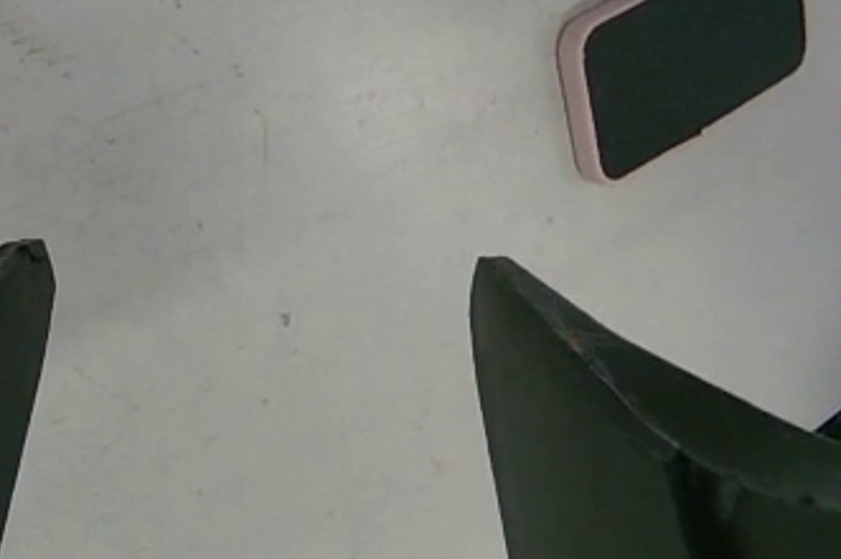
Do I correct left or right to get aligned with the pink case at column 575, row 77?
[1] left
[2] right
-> 2
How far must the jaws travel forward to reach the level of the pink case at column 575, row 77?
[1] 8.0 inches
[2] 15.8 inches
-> 1
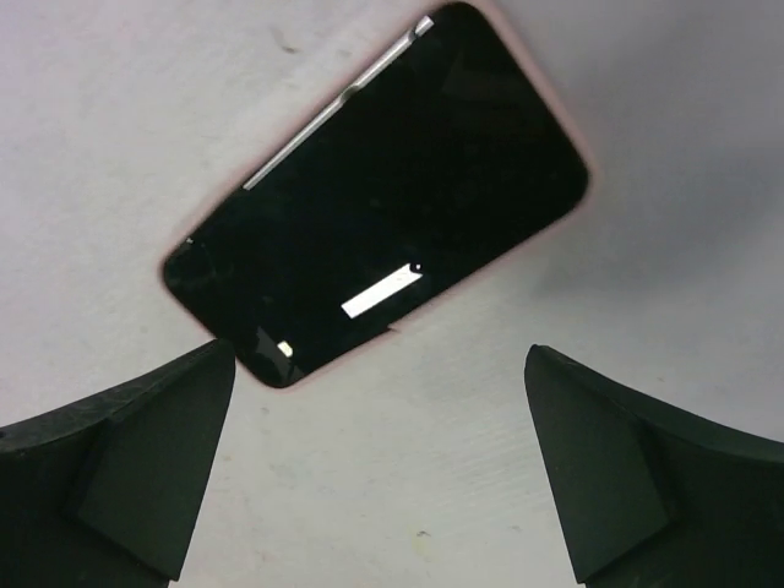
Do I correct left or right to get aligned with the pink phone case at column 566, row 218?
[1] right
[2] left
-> 1
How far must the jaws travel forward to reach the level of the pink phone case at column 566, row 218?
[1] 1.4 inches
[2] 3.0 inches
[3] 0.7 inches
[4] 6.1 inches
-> 1
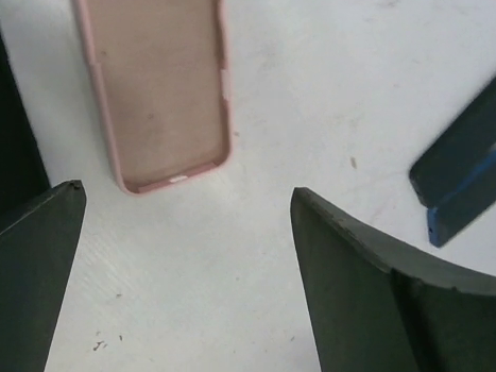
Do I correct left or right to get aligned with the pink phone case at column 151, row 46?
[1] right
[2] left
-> 2
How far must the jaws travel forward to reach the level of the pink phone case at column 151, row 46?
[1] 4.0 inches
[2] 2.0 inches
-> 1
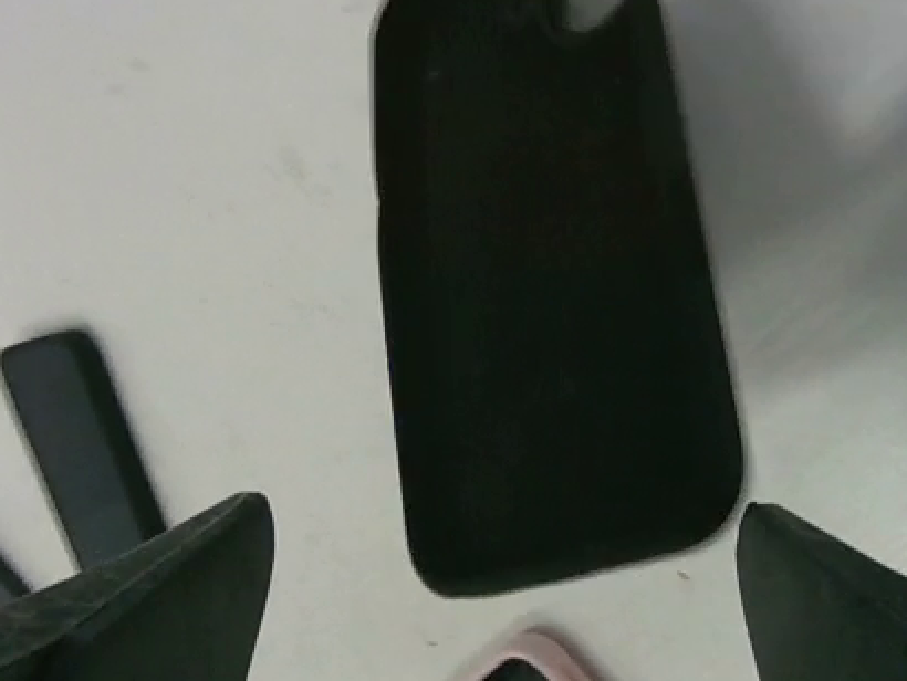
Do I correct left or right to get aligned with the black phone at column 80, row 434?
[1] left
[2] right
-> 1
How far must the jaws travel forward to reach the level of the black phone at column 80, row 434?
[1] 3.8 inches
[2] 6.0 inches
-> 2
